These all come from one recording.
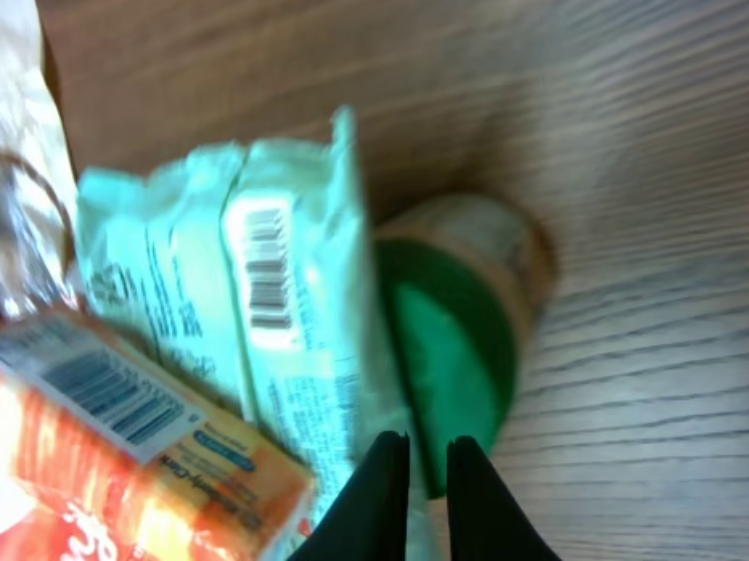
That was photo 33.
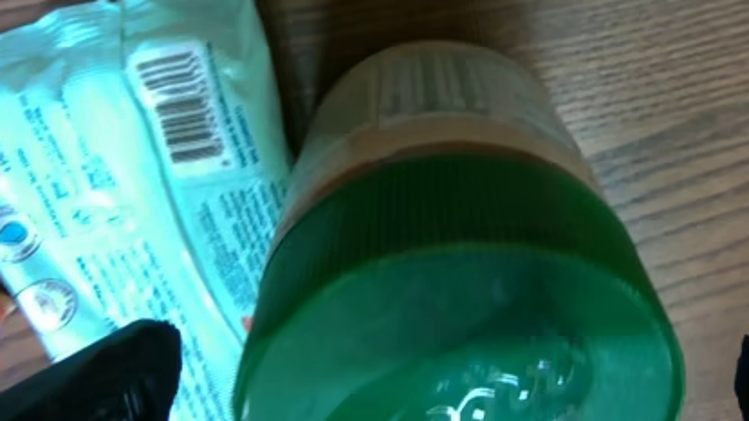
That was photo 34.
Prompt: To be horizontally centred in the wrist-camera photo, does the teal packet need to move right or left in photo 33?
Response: Right

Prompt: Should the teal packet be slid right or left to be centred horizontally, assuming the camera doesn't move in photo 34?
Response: Right

